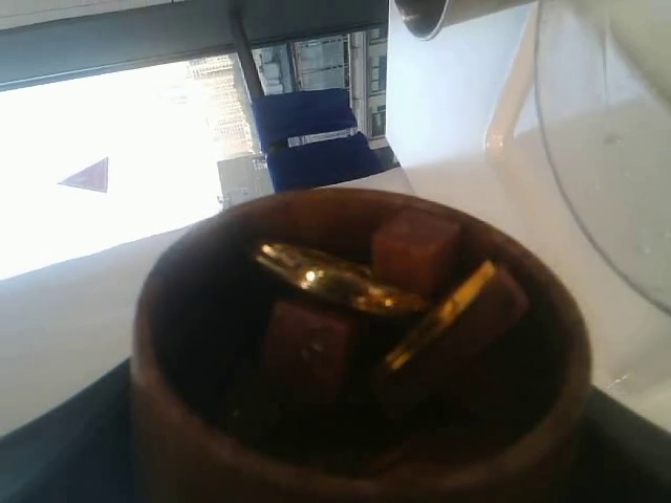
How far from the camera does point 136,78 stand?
2.270m

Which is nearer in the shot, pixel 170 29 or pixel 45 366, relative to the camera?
pixel 45 366

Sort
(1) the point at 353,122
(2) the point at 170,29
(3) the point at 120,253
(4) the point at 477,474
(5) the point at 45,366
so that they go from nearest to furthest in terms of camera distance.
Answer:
(4) the point at 477,474 < (5) the point at 45,366 < (3) the point at 120,253 < (1) the point at 353,122 < (2) the point at 170,29

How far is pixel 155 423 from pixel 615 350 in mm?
390

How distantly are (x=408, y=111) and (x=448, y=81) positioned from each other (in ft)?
0.465

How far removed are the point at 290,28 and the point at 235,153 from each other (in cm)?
70.5

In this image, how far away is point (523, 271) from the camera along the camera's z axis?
9.5cm

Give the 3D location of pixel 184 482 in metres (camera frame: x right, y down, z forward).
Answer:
(-0.020, 0.034, 0.069)

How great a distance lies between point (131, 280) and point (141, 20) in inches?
67.21

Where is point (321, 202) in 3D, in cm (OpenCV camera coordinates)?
(-0.3, -0.6, 11.2)

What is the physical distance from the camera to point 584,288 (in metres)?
0.402

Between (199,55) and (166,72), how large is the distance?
0.246 meters

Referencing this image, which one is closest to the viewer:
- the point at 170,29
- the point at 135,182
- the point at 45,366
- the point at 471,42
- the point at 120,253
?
the point at 471,42

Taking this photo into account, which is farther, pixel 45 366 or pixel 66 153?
pixel 66 153

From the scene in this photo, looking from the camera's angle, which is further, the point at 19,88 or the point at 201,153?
the point at 201,153

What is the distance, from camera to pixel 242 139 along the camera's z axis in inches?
100.71

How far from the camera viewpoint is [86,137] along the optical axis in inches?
91.03

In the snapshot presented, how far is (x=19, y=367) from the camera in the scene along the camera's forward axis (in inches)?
22.80

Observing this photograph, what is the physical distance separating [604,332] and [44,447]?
15.94 inches

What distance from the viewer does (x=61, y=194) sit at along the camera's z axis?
7.323 ft

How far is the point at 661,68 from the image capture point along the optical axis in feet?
0.933

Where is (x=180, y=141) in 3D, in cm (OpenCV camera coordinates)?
(-72.7, -41.0, 245.5)

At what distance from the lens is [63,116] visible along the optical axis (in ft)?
7.315
